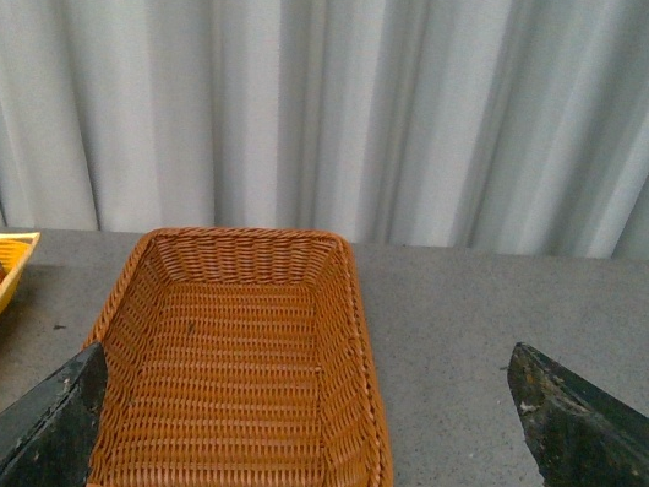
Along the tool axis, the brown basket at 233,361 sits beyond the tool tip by 278 mm.
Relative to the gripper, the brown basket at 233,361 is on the left.
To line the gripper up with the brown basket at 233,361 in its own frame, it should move 33 mm left and 265 mm down.
